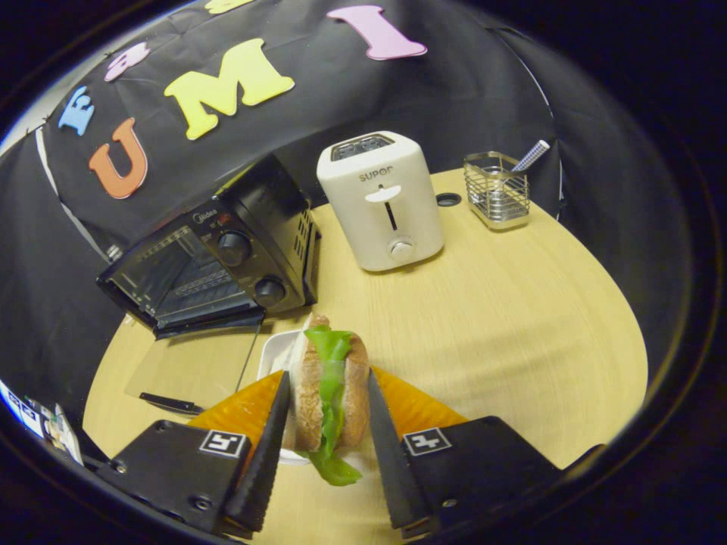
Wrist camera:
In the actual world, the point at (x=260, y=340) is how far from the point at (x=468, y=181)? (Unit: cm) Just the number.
42.6
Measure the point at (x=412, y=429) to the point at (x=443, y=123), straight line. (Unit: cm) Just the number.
68.5
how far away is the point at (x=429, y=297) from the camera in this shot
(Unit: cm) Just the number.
28.2
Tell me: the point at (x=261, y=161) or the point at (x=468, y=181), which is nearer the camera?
point at (x=261, y=161)
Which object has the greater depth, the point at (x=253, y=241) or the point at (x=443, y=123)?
point at (x=443, y=123)
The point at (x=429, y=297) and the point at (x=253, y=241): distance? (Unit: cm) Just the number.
20.8
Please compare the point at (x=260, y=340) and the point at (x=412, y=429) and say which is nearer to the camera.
point at (x=412, y=429)
